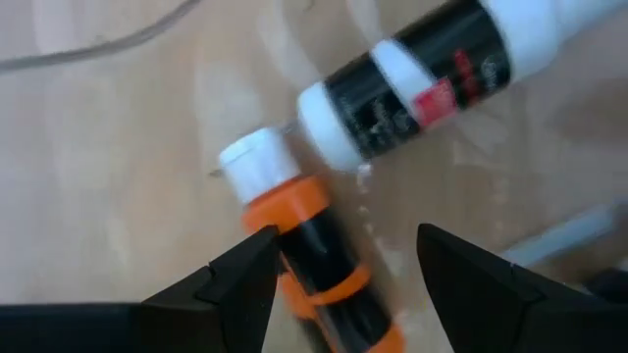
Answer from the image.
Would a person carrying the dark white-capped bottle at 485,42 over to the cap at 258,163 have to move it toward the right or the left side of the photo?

left

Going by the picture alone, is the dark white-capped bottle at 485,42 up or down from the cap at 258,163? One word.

up

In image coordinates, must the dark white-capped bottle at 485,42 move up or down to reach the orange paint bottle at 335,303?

down

